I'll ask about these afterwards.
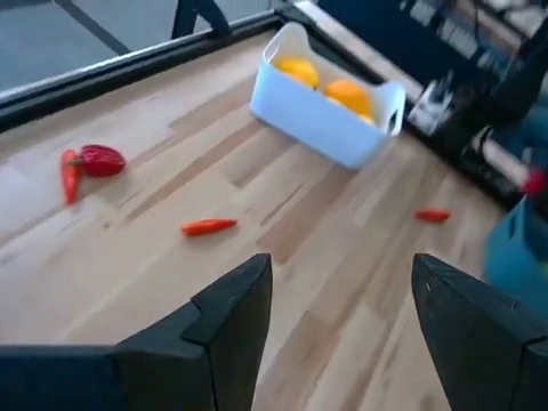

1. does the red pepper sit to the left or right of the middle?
Left
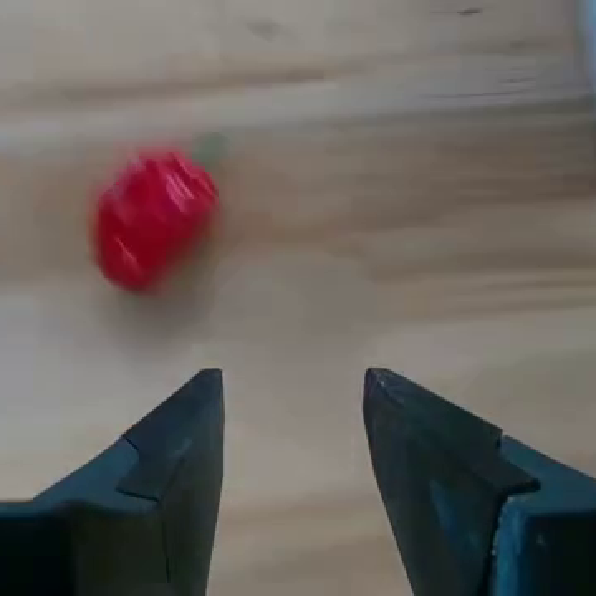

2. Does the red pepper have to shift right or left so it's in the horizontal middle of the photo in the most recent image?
Right
